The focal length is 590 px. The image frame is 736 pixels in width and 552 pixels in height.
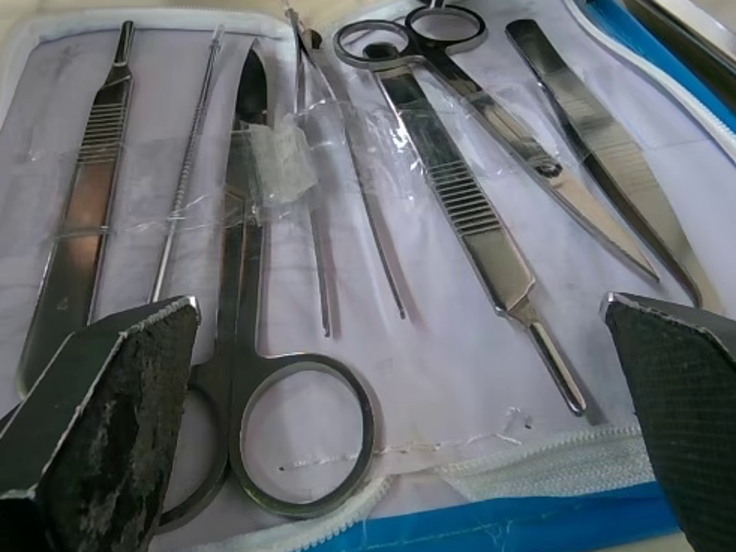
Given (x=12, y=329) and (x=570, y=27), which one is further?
(x=570, y=27)

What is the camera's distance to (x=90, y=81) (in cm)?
16.2

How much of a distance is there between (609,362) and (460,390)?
26mm

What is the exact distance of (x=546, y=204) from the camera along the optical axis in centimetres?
12.9

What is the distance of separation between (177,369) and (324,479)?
0.03m

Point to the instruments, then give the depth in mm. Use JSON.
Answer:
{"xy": [360, 177], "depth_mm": 135}

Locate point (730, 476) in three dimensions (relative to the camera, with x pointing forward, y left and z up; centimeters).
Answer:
(7.0, -4.2, -2.3)

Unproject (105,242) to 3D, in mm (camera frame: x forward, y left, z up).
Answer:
(121, 55, 7)

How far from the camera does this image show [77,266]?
11.7 centimetres

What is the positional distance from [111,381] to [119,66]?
13.3 cm

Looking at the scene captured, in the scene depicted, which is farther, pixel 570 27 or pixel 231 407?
pixel 570 27

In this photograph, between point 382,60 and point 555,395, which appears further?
point 382,60

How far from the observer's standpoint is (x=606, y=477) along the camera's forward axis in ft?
0.29

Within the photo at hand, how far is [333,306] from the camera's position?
11.2cm

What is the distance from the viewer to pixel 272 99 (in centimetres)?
15.9

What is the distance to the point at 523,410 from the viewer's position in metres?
0.10

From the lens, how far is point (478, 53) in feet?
0.59
